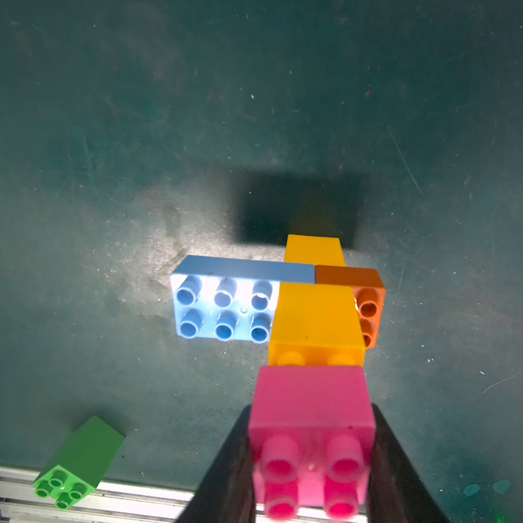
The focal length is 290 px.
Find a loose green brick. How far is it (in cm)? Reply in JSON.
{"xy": [77, 462], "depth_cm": 21.5}
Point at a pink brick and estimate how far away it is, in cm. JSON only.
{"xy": [313, 408], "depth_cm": 7.6}
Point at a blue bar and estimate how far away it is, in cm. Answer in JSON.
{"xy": [225, 307], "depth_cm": 12.7}
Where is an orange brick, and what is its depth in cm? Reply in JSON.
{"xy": [369, 307], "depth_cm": 13.2}
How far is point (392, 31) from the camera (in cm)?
14.6
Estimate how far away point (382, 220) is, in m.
0.181
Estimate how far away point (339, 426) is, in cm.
7.3
